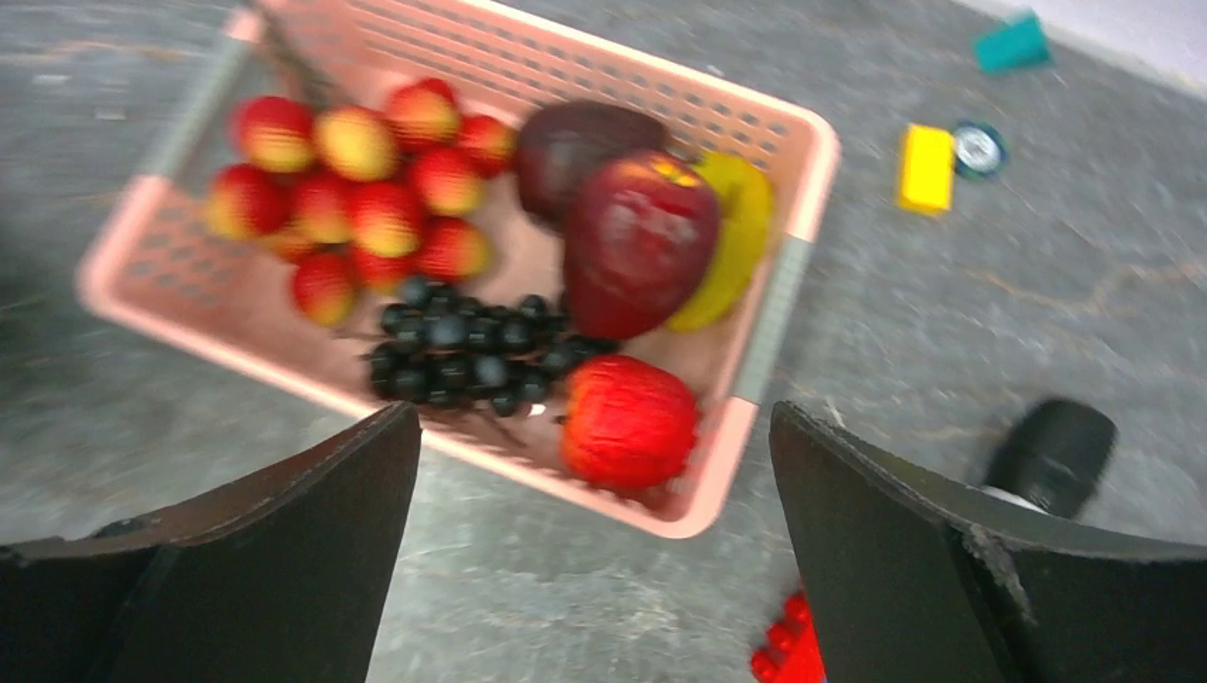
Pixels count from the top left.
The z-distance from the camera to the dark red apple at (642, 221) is 25 centimeters.
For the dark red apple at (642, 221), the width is 6 centimeters.
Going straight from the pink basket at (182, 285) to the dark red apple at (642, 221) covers 24 centimeters.
